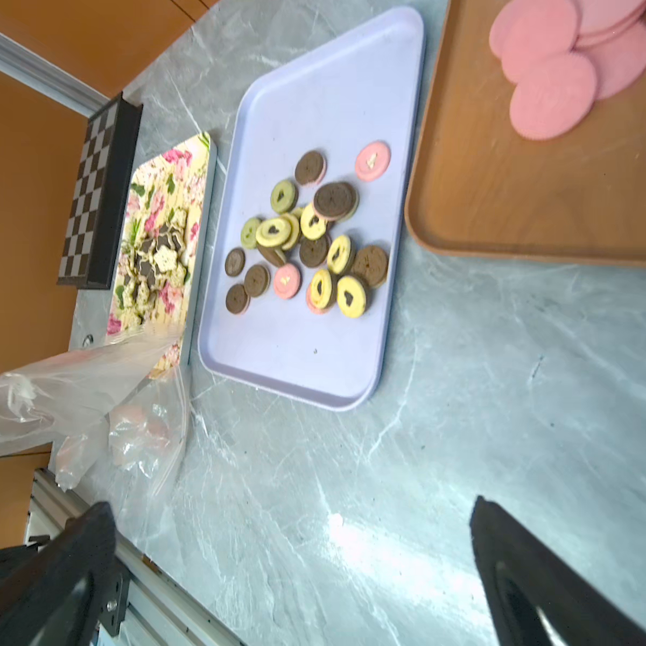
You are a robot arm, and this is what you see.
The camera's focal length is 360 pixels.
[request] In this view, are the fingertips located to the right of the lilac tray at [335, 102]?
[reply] No.
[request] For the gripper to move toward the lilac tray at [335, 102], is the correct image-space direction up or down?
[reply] Up.
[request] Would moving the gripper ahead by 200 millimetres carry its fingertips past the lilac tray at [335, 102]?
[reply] No.
